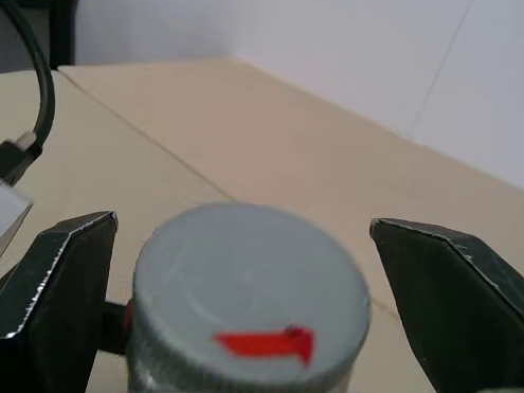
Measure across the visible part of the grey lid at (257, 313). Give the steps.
Actual size: about 4.0 cm
Edge pixels: (133, 282), (365, 341)
Size in pixels = sqrt((365 - 133)^2 + (341 - 282)^2) = 239 px
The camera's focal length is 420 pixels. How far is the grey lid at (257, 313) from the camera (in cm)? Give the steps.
Distance = focal length * actual size / size in pixels = 420 * 4.0 / 239 = 7.0 cm
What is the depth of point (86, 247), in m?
0.076
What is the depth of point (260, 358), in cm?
6.1
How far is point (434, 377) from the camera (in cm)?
7.6
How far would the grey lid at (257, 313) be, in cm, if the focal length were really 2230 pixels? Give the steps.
Distance = focal length * actual size / size in pixels = 2230 * 4.0 / 239 = 37.3 cm
